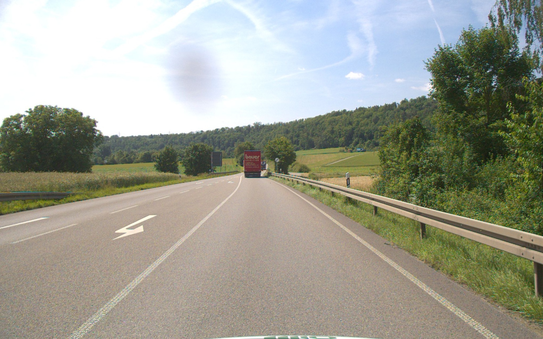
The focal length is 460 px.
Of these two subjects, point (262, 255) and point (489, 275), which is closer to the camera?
point (489, 275)

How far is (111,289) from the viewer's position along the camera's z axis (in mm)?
5785

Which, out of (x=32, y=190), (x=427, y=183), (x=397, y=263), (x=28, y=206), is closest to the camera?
(x=397, y=263)

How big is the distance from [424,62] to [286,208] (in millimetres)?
15372

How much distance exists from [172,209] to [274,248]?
332 inches

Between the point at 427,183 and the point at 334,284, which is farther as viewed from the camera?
the point at 427,183

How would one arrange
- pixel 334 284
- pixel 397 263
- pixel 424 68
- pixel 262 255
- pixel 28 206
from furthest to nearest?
1. pixel 424 68
2. pixel 28 206
3. pixel 262 255
4. pixel 397 263
5. pixel 334 284

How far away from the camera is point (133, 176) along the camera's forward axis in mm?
39115

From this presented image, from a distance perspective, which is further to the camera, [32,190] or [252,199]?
[32,190]

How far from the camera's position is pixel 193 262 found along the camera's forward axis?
7354 mm

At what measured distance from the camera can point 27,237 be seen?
10.4 meters

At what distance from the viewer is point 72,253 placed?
813 centimetres

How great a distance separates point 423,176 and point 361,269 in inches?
601

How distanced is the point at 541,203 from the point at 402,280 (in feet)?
22.7

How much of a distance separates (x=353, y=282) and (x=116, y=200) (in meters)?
18.6

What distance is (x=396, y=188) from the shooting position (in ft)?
74.1

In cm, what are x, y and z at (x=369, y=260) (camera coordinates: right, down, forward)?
(156, 149, 761)

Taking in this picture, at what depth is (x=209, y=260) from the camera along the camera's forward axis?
7.61 metres

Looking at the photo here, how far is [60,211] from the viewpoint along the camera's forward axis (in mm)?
16757

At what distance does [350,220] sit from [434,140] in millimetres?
11528

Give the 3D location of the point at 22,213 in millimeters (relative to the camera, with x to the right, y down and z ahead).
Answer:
(-9234, 1628, 16641)

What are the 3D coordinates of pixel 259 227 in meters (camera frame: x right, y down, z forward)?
(-0.42, 1.48, 11.60)

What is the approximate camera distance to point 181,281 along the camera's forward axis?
622 cm
